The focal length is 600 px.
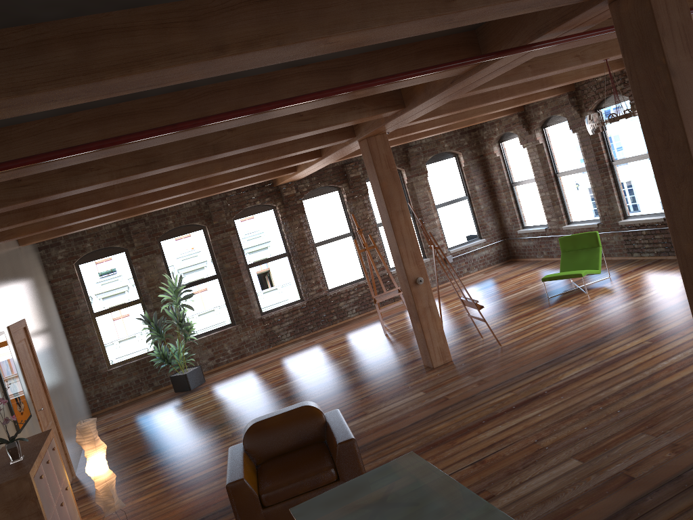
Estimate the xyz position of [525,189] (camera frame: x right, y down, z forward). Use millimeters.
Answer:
(3862, -914, 12936)

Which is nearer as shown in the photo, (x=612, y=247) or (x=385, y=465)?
(x=385, y=465)

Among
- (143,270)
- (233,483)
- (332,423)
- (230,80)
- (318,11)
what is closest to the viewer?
(318,11)

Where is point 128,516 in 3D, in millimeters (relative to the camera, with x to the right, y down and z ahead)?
(-2168, 2820, 5956)

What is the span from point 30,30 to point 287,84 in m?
2.05

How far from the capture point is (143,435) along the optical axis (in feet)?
28.1

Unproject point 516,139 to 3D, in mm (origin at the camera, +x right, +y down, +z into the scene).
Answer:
(3615, -1971, 12783)

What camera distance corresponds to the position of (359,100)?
5.98 metres

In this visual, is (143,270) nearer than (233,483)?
No

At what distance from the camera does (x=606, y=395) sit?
550 cm

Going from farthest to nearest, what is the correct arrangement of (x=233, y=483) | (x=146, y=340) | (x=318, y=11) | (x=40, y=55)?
(x=146, y=340)
(x=233, y=483)
(x=318, y=11)
(x=40, y=55)

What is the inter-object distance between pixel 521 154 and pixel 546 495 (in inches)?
375

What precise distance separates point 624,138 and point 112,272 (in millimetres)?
9429

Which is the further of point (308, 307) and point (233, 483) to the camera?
point (308, 307)

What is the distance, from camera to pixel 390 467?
160 inches

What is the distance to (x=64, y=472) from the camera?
5177 mm

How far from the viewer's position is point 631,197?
10.3 metres

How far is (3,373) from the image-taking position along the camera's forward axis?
578cm

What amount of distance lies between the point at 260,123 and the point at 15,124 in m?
2.36

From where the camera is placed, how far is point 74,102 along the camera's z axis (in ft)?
8.60

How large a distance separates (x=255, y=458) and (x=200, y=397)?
195 inches

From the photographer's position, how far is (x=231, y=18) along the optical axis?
2621mm

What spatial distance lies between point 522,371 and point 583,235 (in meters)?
3.91
